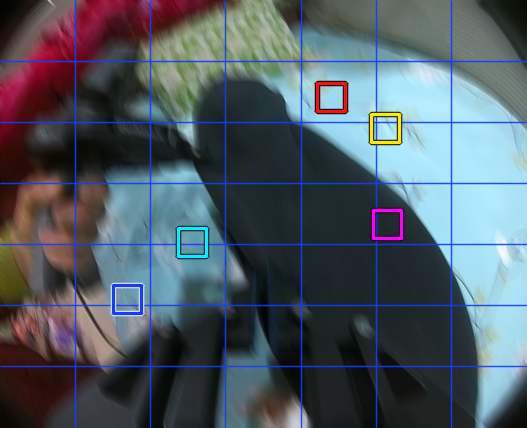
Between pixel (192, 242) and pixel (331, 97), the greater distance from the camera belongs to pixel (331, 97).
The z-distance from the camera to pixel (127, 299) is 20 cm.
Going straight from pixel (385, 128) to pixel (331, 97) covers 10 cm.
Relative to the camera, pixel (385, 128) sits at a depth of 21 cm.
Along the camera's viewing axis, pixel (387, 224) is 14 cm out.
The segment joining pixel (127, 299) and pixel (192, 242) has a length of 12 cm.
